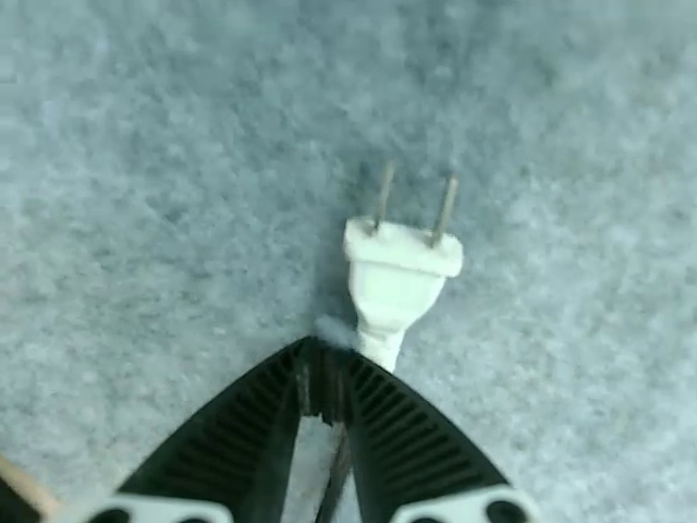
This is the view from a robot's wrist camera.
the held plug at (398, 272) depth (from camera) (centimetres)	9.9
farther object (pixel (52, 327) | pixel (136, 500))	pixel (52, 327)
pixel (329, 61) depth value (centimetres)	9.3
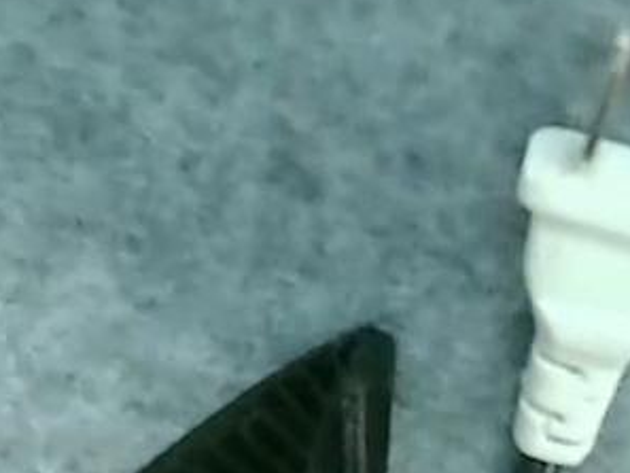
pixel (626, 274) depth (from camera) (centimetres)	10.2
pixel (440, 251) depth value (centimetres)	10.8
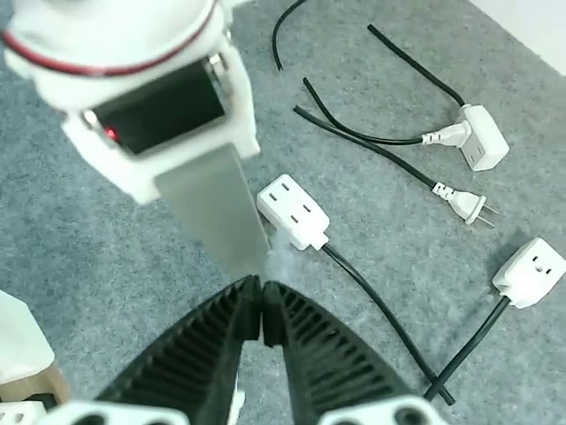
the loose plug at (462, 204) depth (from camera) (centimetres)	30.7
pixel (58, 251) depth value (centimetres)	26.0
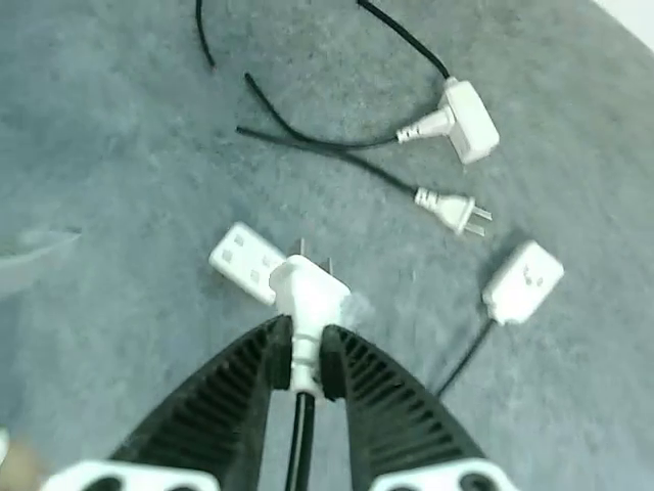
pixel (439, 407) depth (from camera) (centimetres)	9.2
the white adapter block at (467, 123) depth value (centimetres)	30.3
